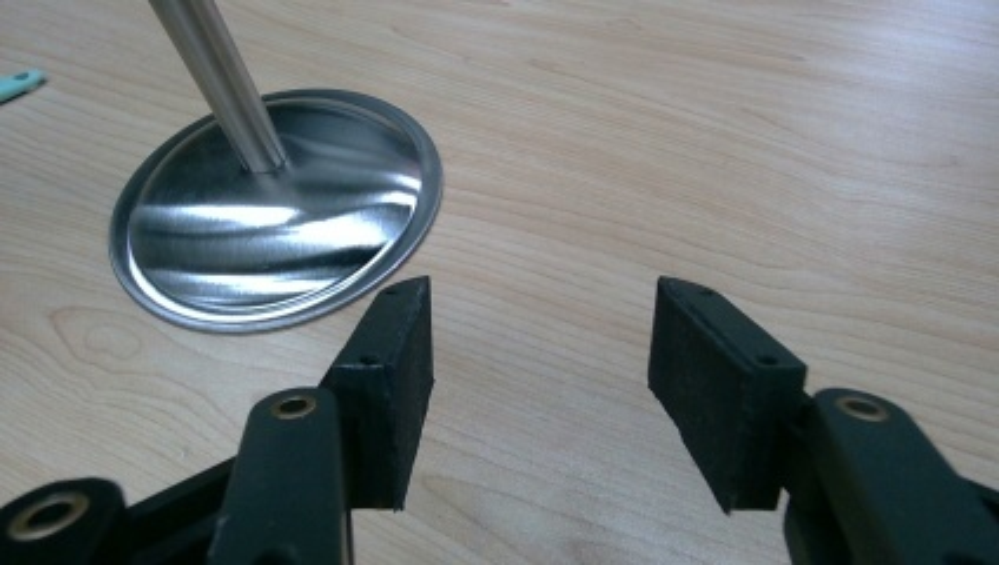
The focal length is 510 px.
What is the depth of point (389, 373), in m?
0.07
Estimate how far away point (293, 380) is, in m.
0.18
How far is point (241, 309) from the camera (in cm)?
19.7
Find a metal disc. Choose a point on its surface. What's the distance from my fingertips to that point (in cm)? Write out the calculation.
Where the fingertips would meet: pixel (539, 312), depth ≈ 11.2 cm
Metal disc: pixel (248, 250), depth ≈ 21.0 cm
Forward = object depth - fingertip depth = 21.0 - 11.2 = 9.8 cm
Right of the fingertips ≈ -11.2 cm
Down from the fingertips ≈ -2.0 cm
Distance = √(forward² + right² + down²) = √(9.8² + (-11.2)² + (-2.0)²) = 15.0 cm
